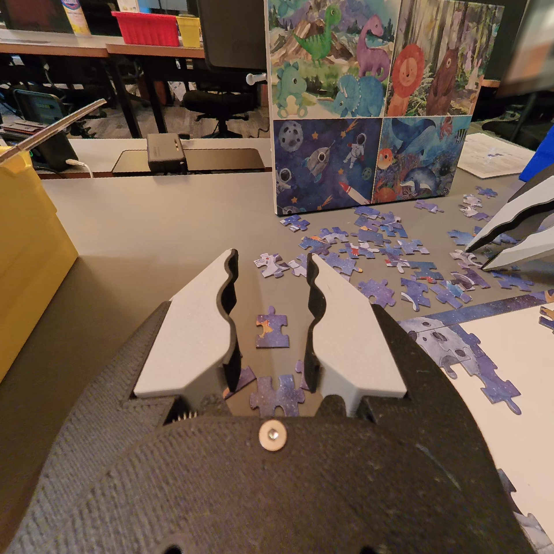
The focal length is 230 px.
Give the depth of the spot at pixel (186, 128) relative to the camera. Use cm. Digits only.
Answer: 265.5
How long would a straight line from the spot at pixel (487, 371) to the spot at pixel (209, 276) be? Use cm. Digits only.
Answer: 22.8
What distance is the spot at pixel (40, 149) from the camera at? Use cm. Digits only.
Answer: 33.9
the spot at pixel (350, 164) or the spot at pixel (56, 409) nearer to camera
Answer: spot at pixel (56, 409)
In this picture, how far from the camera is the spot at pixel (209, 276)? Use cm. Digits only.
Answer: 10.8
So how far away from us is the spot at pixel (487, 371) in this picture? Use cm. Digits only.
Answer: 18.6
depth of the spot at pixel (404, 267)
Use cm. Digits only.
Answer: 26.6
